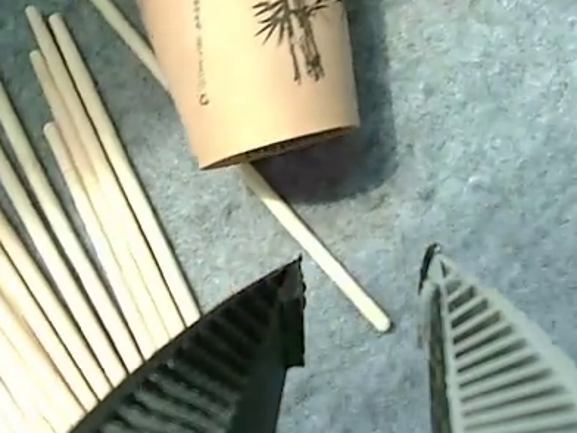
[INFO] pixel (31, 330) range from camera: 26 centimetres.
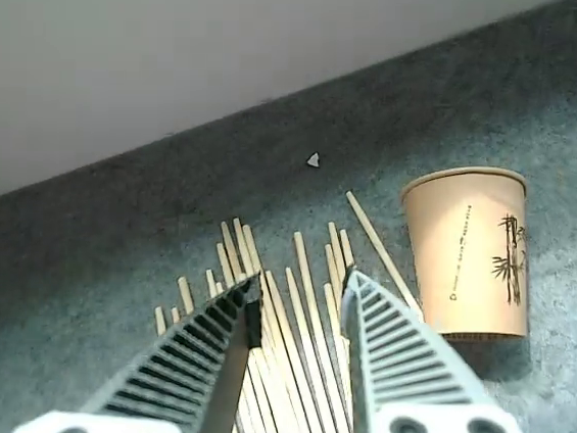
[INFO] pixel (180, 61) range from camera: 34 centimetres.
